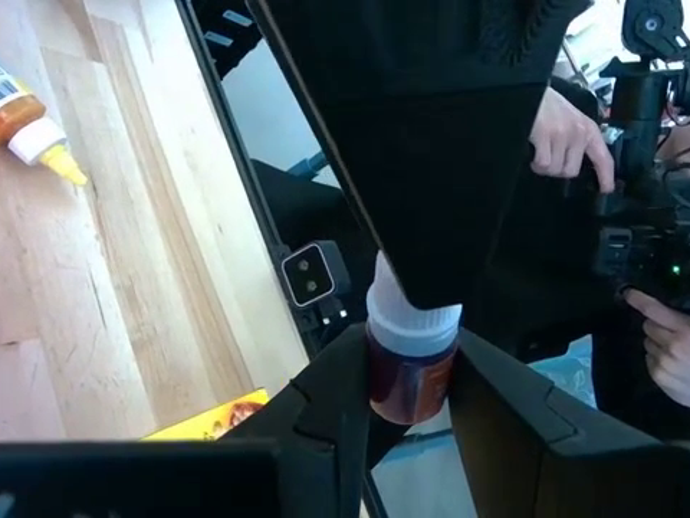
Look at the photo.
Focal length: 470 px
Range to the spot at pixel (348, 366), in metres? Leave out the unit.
0.083
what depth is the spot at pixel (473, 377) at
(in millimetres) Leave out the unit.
82
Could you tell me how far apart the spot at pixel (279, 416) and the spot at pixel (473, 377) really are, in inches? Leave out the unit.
1.4
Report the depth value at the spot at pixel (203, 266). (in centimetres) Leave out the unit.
35.3
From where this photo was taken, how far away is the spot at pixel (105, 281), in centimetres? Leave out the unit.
29.3
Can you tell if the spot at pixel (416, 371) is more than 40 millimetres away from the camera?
yes
